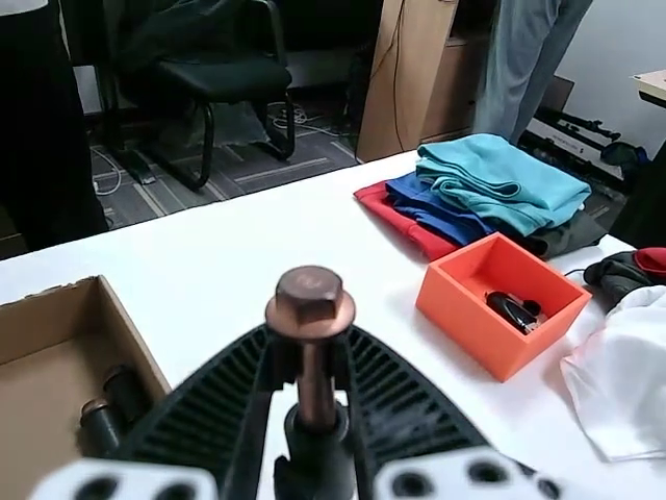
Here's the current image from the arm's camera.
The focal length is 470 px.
<question>the copper bolt seen at (308, 302) or the box seen at (43, 364) nearer to camera</question>
<answer>the copper bolt</answer>
<question>the surface at (144, 375) or the surface at (331, 322) nearer to camera</question>
<answer>the surface at (331, 322)</answer>
<question>the surface at (342, 23) or the surface at (44, 324) nearer to camera</question>
<answer>the surface at (44, 324)</answer>
<question>the surface at (625, 314) or the surface at (509, 28) nearer to camera</question>
<answer>the surface at (625, 314)</answer>
<question>What's the as-the-crow-flies distance from the surface at (144, 375) to the copper bolt seen at (308, 302)? Round it.</question>
<answer>10 in</answer>
